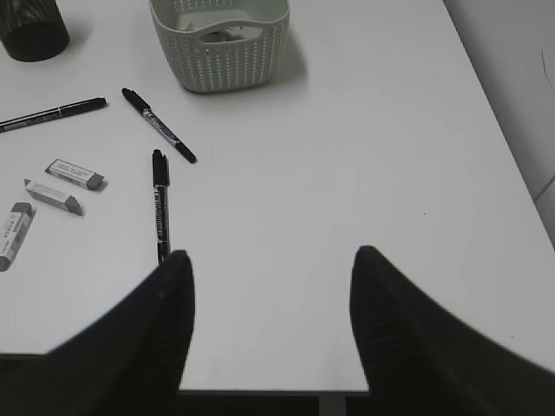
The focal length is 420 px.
**Question:** Distance and direction, both horizontal and vertical, from the gripper's aim to the basket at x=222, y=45? Roughly is fine. Answer in a sentence.
**Answer:** The move is 5 centimeters to the left and 3 centimeters up.

**Question:** Project the fingertip-to-pen at x=143, y=108 vector onto the approach axis: how long is it? Roughly is fine. Tell me briefly.
**Answer:** 39 centimeters ahead.

**Question:** How far from the tips of my gripper is the eraser at x=61, y=199? Roughly is fine. Tell me briefly.
**Answer:** Close to 34 centimeters.

**Question:** The gripper must shift which way to line up with the pen at x=143, y=108, left or right? Tell me briefly.
**Answer:** left

